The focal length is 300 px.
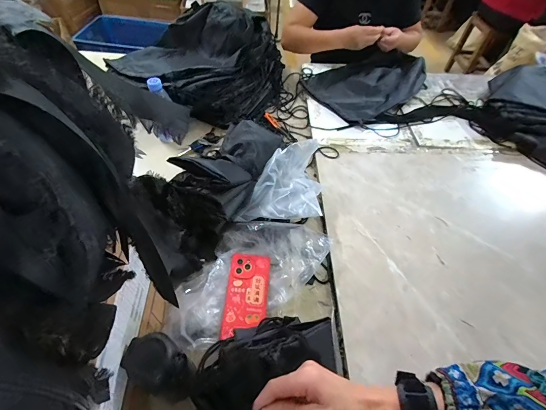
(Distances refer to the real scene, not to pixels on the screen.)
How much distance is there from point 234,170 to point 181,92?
28.2 cm

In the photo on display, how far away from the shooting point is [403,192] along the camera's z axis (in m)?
0.729

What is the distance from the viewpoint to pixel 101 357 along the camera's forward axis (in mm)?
313

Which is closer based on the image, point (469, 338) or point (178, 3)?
point (469, 338)

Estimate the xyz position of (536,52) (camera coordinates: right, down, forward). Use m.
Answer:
(1.398, -0.809, 1.578)

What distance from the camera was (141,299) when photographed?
424mm

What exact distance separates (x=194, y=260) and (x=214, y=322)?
11.7 centimetres

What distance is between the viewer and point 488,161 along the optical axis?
2.598 ft

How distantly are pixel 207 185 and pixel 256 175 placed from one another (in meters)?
0.142

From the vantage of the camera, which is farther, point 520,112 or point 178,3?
point 178,3

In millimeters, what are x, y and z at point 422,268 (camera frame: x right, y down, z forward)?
(305, 130, 607)

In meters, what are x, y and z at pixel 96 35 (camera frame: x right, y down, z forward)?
(-1.160, -1.114, 1.952)

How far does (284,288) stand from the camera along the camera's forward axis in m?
0.569

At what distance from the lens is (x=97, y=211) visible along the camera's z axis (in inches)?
7.04

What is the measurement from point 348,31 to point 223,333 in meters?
0.931

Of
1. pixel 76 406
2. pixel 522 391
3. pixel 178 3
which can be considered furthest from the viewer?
pixel 178 3

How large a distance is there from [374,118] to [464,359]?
2.072ft

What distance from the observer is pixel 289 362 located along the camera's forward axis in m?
0.347

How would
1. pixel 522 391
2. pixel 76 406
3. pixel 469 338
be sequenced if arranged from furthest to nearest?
pixel 469 338
pixel 522 391
pixel 76 406

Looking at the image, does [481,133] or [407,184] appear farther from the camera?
[481,133]

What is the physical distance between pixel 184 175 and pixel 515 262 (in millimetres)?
699

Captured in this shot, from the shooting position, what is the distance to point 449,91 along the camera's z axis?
985mm

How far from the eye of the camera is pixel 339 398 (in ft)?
1.010
